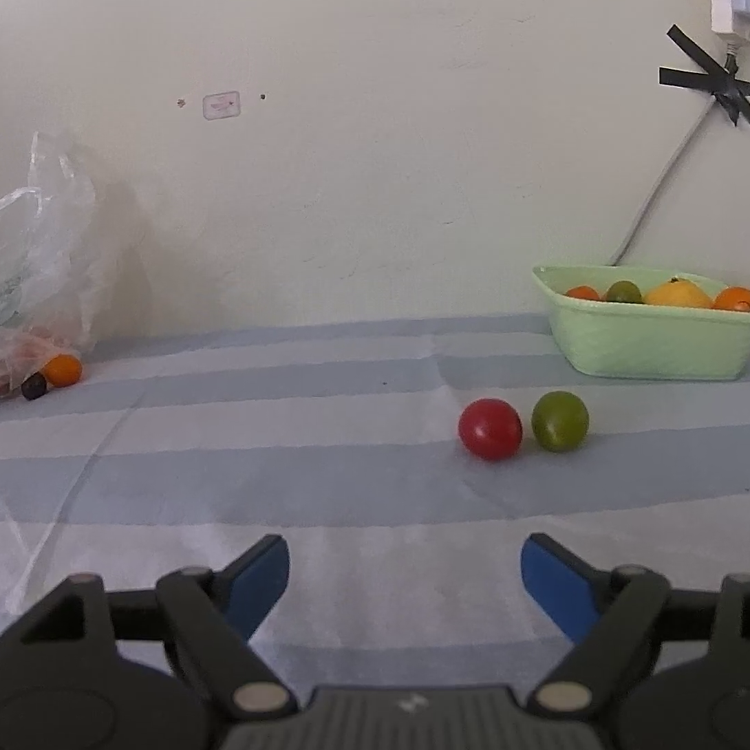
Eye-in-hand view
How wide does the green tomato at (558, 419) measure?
Just about 28 mm.
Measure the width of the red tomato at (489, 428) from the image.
Looks like 30 mm.
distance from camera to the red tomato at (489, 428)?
About 232 mm.
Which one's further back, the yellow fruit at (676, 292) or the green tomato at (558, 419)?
It would be the yellow fruit.
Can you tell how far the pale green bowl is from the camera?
305 mm from the camera.
